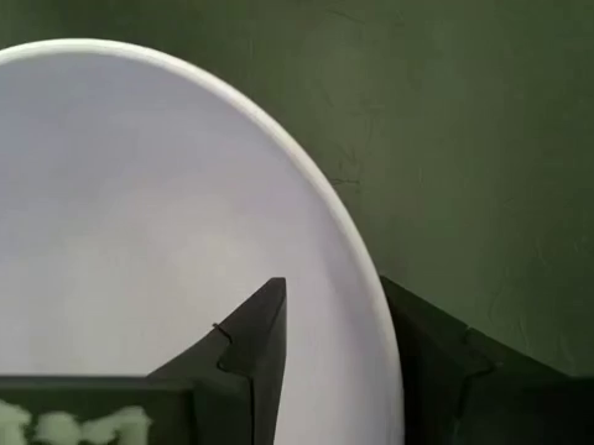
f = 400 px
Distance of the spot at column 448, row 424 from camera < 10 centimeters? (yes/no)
yes
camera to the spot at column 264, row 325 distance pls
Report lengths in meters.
0.074 meters
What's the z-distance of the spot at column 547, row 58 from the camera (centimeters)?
25.5 centimeters
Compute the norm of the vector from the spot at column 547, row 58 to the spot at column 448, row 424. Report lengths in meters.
0.271 meters
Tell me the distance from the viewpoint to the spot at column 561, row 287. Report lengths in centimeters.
25.3 centimeters
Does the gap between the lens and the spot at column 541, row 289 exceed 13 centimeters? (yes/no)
yes
